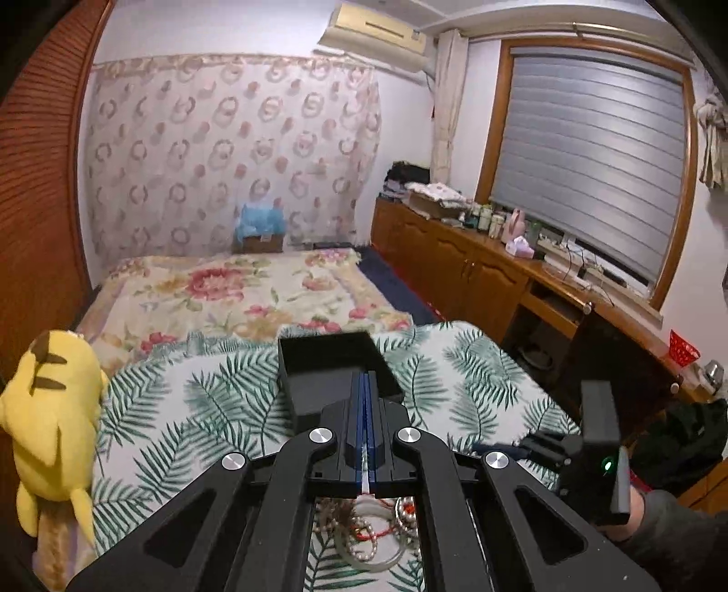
- is the point at x=569, y=354 nearer to camera compared to the point at x=460, y=93
- yes
- Judge whether the point at x=402, y=154 lies more than 1m away from the camera.
- yes
- What's the camera's distance to the point at x=156, y=259, in m? Roughly is fine.
- 1.1m
- What is the depth value of the point at x=362, y=98, in m? Roughly is fine.
- 1.7m
- Tell me the distance from the camera to the point at x=295, y=261. Report lengths in m. Roughly is fine.
- 1.4m
- How far away does the point at x=329, y=94 sit from the point where this was shot, in m? Roughly is fine.
- 1.6m
